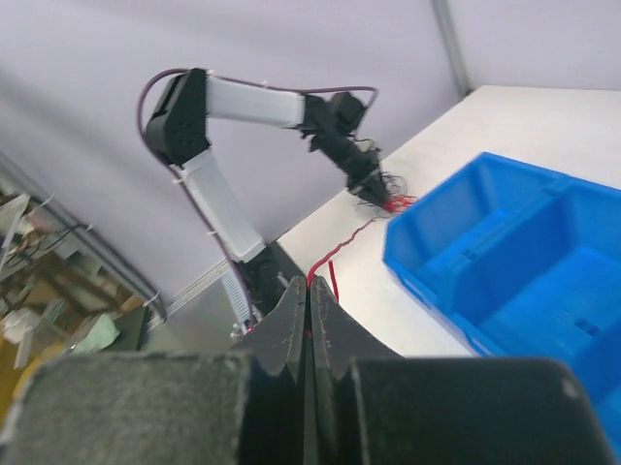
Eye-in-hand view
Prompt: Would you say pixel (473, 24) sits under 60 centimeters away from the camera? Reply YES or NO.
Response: NO

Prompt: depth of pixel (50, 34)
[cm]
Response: 68.9

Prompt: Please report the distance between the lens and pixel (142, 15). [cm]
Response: 73.0

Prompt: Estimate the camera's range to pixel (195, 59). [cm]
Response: 79.4

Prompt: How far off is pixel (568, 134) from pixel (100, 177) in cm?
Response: 95.1

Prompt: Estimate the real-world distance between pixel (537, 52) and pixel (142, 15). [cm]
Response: 84.1

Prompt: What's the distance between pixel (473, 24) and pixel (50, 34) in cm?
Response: 92.4

